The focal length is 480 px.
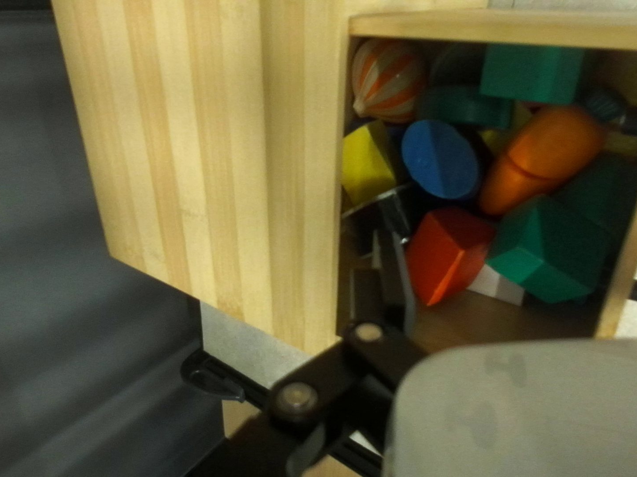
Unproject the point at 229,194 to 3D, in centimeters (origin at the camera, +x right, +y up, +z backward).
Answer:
(-4.4, 2.2, -23.8)

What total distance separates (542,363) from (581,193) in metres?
0.175

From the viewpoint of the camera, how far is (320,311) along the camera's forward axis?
234 millimetres

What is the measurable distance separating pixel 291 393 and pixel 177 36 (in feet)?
0.579

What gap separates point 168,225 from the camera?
0.279m

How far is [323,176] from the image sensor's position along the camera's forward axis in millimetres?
202

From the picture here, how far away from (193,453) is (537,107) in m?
0.849

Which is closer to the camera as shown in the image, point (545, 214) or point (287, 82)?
point (287, 82)

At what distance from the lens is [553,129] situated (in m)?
0.211

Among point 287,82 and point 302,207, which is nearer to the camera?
point 287,82

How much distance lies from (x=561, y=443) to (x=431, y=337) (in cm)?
16.5

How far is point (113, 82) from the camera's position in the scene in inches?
10.18

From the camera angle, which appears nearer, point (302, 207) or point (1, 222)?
point (302, 207)

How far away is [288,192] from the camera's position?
0.216m

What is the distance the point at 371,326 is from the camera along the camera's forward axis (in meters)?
0.113

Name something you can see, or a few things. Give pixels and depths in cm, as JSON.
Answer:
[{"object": "open drawer", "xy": [526, 28], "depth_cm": 15.0}]

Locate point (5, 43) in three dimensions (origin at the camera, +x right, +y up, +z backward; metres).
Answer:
(-0.274, 0.171, -0.424)

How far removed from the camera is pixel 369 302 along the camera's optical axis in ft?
0.413
